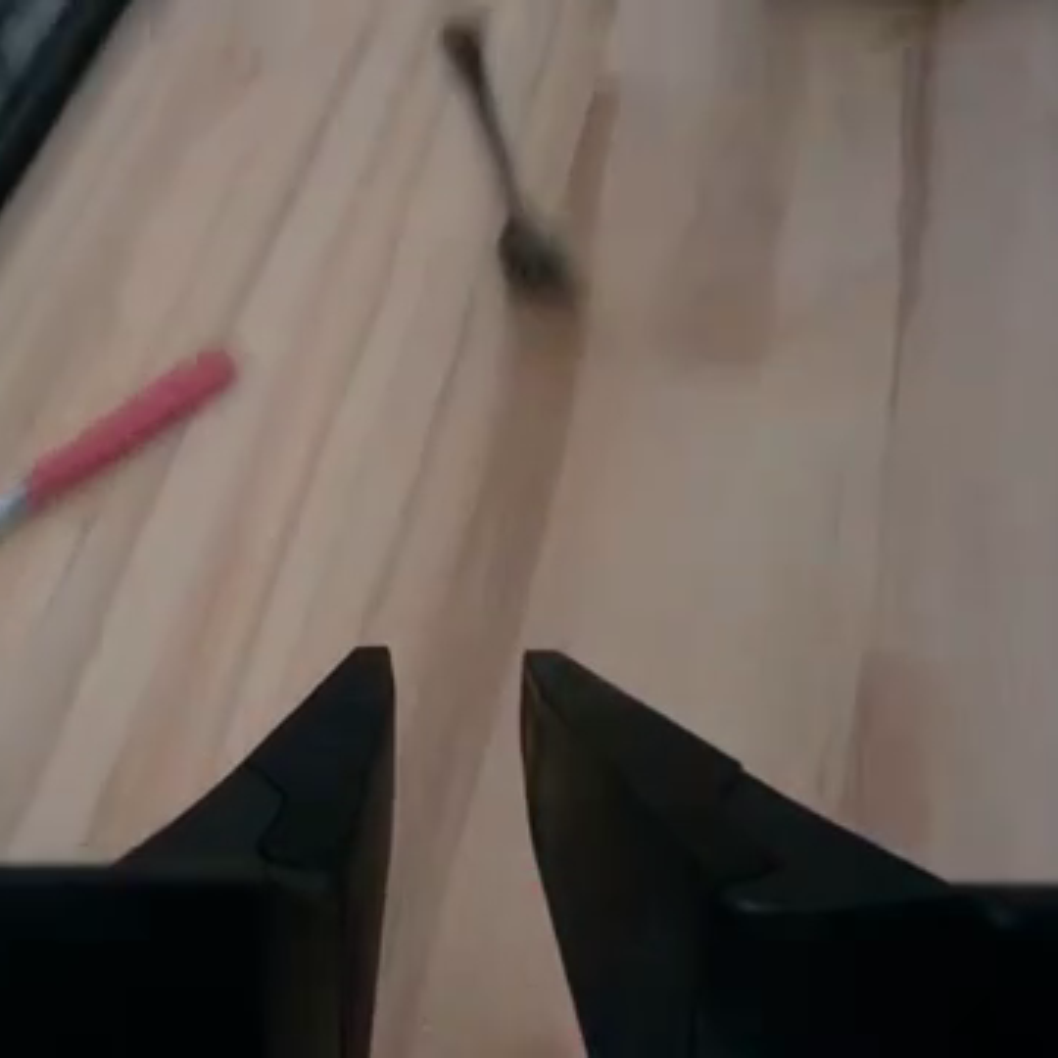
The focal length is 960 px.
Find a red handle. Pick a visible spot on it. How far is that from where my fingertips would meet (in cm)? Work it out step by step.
Where the fingertips would meet: at (479, 704), depth ≈ 11.0 cm
Red handle: at (186, 386), depth ≈ 37.6 cm
Ahead = object depth - fingertip depth = 37.6 - 11.0 = 26.6 cm
Right of the fingertips ≈ -9.1 cm
Down from the fingertips ≈ -7.9 cm
Straight-line distance = √(ahead² + right² + down²) = √(26.6² + (-9.1)² + (-7.9)²) = 29.2 cm
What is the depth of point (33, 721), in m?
0.325
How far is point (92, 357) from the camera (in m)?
0.393
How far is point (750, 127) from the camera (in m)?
0.415
